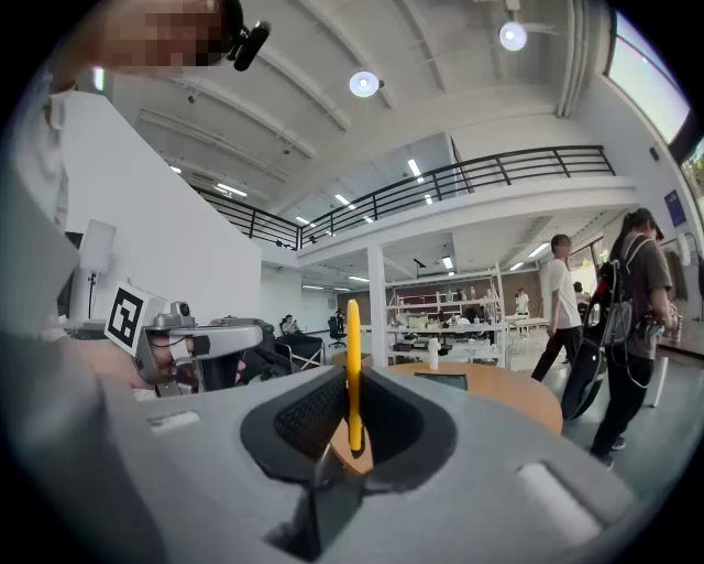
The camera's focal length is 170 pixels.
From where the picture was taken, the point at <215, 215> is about 153.1 cm away.
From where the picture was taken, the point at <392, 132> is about 320.6 cm away.
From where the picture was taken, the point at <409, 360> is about 299.6 cm away.
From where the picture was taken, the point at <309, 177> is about 459.1 cm away.
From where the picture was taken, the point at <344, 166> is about 393.7 cm away.
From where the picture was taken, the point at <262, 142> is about 356.9 cm away.
